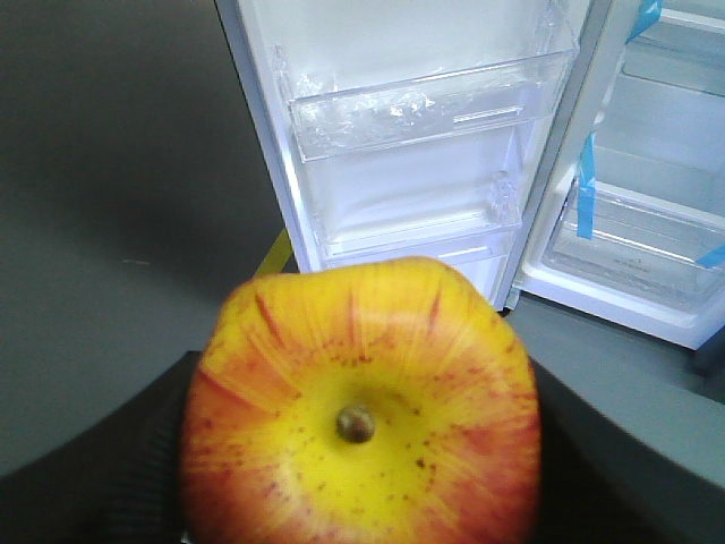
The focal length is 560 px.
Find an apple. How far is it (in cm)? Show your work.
Location: (364, 405)
Opposite edges: (188, 400), (536, 400)
Apparent span = 536 - 188 = 348 px
Physical span ≈ 5.9 cm
Distance = focal length × physical span / apparent span = 560 × 5.9 / 348 = 9.5 cm
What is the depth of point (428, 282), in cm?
10.0
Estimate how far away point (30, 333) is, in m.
1.266
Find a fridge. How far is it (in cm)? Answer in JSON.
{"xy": [532, 144], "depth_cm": 70.5}
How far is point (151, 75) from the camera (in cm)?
172.5
